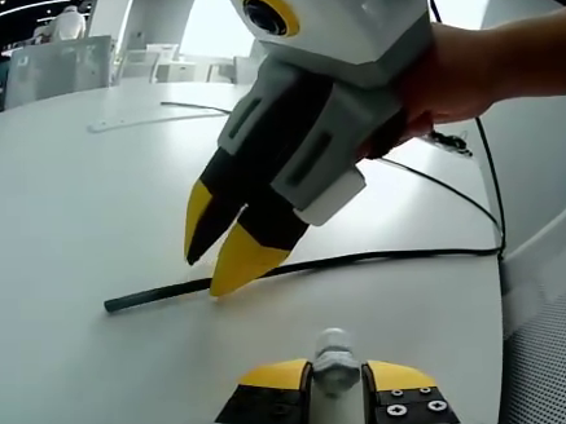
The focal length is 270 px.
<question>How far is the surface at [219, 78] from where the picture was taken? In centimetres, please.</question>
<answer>322.8 centimetres</answer>
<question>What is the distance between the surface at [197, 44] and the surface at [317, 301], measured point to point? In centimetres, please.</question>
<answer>485.2 centimetres</answer>
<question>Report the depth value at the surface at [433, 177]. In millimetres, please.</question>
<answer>524 millimetres</answer>
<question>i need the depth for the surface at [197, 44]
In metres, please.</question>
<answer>3.793 metres</answer>
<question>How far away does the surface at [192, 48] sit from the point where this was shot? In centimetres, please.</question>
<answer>388.0 centimetres</answer>
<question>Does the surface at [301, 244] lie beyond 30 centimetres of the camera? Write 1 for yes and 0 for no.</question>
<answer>0</answer>
